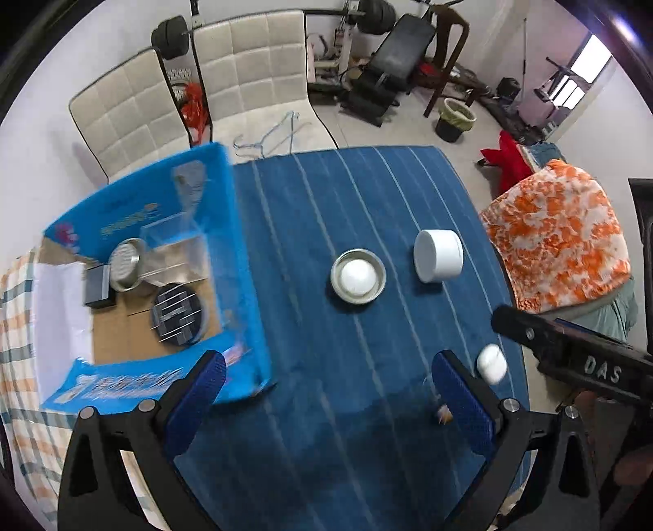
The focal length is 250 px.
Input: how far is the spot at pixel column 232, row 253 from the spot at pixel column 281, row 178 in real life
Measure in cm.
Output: That's roughly 17.6 cm.
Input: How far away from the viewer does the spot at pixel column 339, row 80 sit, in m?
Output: The spot at pixel column 339, row 80 sits about 1.406 m away.
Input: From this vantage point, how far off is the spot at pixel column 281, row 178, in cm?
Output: 32.9 cm or so.
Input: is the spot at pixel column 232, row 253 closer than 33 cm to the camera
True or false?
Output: True
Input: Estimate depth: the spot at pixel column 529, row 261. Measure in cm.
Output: About 54.9 cm.
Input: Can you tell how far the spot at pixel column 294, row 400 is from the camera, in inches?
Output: Looks like 10.0 in.
